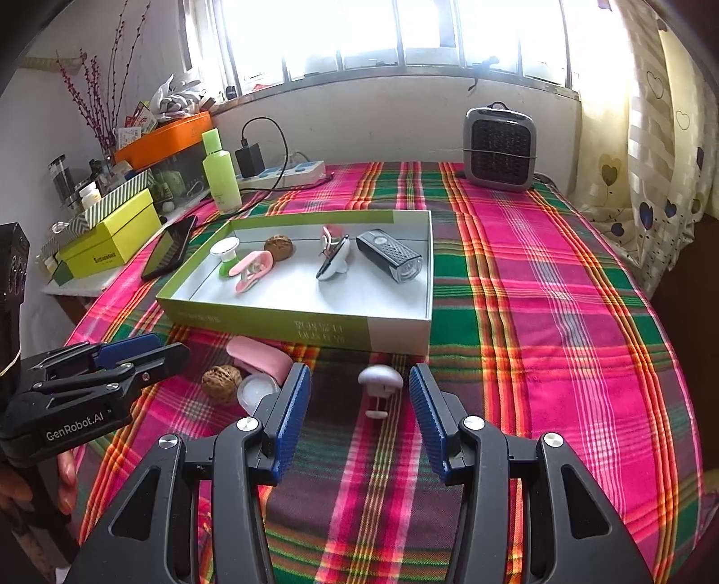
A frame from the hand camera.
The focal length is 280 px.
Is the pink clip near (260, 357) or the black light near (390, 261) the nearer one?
pink clip
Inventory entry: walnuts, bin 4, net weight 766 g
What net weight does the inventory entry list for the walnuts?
766 g
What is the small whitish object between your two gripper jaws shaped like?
A mushroom
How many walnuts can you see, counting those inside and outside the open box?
Two
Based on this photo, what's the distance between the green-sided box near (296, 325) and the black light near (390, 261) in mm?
93
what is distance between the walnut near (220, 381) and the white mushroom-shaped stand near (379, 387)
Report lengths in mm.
98
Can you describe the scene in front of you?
A table covered with a bright plaid cloth stands by a sunlit window with patterned curtains to the right. On it are an open box holding small items, a few more small items in front of the box, a phone, a green bottle and a power strip. A grey heater-like device sits at the back, and boxes are stacked to the left.
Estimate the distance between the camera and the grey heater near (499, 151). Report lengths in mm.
332
